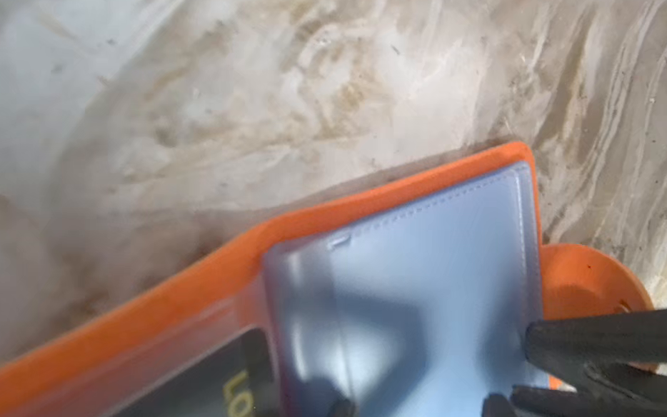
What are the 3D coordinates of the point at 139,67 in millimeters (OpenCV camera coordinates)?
(-31, -22, 84)

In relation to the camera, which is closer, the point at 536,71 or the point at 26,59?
the point at 26,59

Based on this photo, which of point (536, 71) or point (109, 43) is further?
point (536, 71)

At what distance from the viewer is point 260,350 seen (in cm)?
9.0

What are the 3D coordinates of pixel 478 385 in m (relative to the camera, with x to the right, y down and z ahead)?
(0.037, 0.041, 0.121)

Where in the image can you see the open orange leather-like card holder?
(157, 312)

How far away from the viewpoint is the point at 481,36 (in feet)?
0.364

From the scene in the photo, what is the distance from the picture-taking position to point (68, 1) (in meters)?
0.079

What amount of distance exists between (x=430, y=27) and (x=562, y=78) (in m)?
0.047

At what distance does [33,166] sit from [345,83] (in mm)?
53

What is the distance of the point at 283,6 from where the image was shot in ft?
0.299

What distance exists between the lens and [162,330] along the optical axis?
8.5 cm

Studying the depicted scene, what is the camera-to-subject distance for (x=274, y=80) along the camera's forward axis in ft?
0.305

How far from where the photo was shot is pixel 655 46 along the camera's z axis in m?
0.141

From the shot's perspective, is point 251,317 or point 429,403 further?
point 429,403

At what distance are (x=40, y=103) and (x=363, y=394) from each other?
76mm

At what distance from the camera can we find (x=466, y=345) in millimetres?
117
